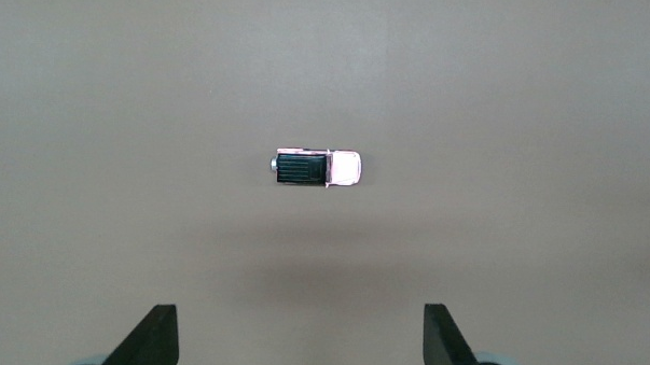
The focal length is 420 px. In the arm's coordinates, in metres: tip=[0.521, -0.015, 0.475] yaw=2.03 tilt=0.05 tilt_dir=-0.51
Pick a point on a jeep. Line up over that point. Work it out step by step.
Jeep: pixel (317, 168)
Where the gripper would land: (334, 162)
Error right in the picture ≈ -0.025 m
Error up in the picture ≈ -0.007 m
Picture right, in the arm's axes = (cos(yaw), sin(yaw)) = (cos(2.03), sin(2.03)) = (-0.443, 0.896)
Picture up, in the arm's axes = (-sin(yaw), cos(yaw)) = (-0.896, -0.443)
Move = error right * picture right + error up * picture up = -0.025 * (-0.443, 0.896) + (-0.007) * (-0.896, -0.443) = (0.017, -0.019) m
Target = tip + move = (0.521, -0.015) + (0.017, -0.019) = (0.538, -0.034) m
Length of the move = sqrt(0.017^2 + (-0.019)^2) = 0.025 m
Lined up before the move (within 0.02 m)? 0.025 >= 0.02, so no
